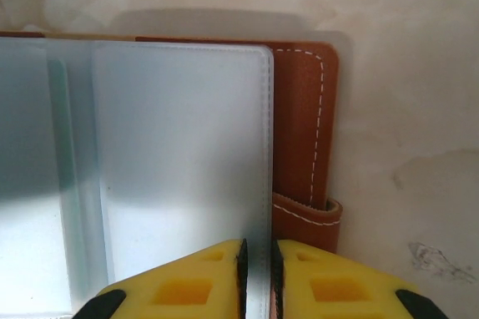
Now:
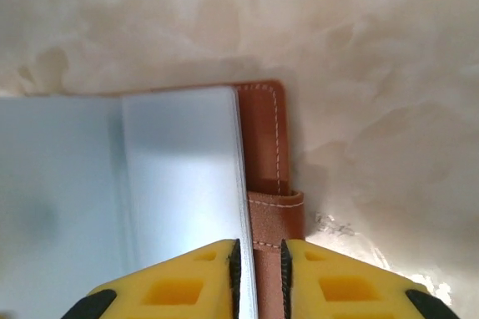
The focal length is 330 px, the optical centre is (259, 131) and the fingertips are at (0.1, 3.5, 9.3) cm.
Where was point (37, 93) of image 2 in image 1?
[7, 23]
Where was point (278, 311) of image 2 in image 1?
out of view
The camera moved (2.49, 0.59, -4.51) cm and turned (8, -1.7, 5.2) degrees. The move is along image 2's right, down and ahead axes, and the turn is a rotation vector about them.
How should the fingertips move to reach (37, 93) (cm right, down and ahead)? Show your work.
Match in image 1: (7, 23)
Lens distortion: small
With the camera's turn undone = (7, 23) rotated by (-8, 1.7, -5.2) degrees = (23, 95)
Parallax in x = 23 - 37 = -14 px
Pixels from centre = 23 - 259 = -236 px
Depth = (focal length * move right - pixels from centre * move ahead) / parallax = (330 * 2.49 - (-236) * (-4.51)) / (-14) = (821.7 - 1064.36) / (-14) = -242.66 / (-14) = 17.3 cm
Right of the camera ~ -11.8 cm
Down from the camera ~ -2.0 cm
Offset = (right, down, depth) - fingertips = (-11.8, -2.0, 17.3) - (0.1, 3.5, 9.3) = (-11.9, -5.5, 8.0) cm
Would the fingertips close on that exact spot? no
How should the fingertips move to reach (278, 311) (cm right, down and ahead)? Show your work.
Match in image 1: out of view, so can't triangulate
Estimated depth ~ 12.3 cm
Right of the camera = (x - centre x) * depth / focal length = (278 - 259) * 12.3 / 330 = 0.7 cm
Down from the camera = (y - centre y) * depth / focal length = (311 - 131) * 12.3 / 330 = 6.7 cm
Offset = (right, down, depth) - fingertips = (0.7, 6.7, 12.3) - (0.1, 3.5, 9.3) = (0.6, 3.2, 3.0) cm
Would the fingertips close on that exact spot? no
